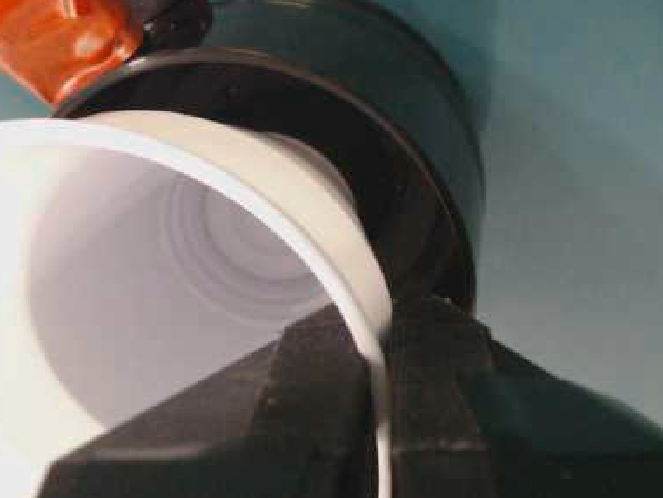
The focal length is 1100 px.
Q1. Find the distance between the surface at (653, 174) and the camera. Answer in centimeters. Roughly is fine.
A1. Estimated at 22cm.

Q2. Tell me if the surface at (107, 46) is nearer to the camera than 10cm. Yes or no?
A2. No

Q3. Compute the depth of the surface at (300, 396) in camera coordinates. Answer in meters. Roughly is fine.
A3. About 0.09m.

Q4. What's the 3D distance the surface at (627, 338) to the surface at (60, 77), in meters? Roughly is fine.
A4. I get 0.13m.

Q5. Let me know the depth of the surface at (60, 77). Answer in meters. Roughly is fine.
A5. The camera is 0.16m from the surface at (60, 77).

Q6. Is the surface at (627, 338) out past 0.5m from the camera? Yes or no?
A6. No

